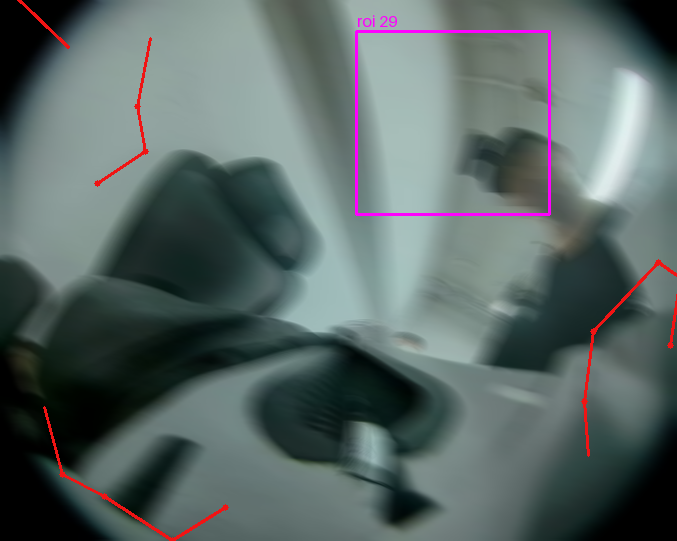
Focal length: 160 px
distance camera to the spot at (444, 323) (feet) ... 11.2
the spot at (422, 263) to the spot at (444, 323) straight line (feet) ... 8.4
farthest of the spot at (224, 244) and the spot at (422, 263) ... spot at (422, 263)
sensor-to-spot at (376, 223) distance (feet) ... 2.7
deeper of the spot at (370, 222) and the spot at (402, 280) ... spot at (402, 280)
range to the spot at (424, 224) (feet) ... 4.3
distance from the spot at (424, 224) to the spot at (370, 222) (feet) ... 2.5
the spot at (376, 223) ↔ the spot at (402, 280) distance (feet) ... 3.0
